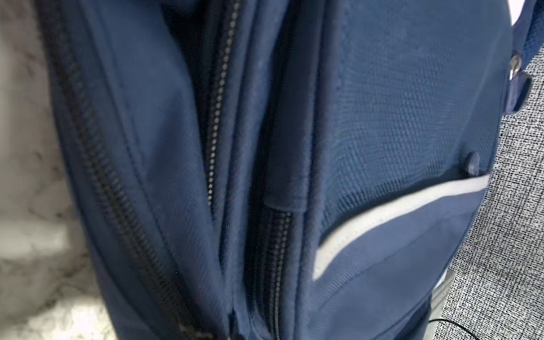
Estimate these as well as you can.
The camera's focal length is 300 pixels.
* **deeper object, point x=77, y=273 vs point x=514, y=321:** Point x=514, y=321.
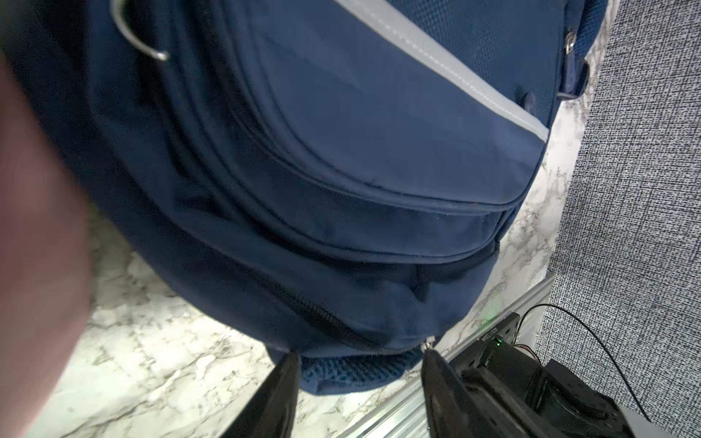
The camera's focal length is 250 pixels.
* **deeper object, point x=298, y=135 vs point x=452, y=358:** Point x=452, y=358.
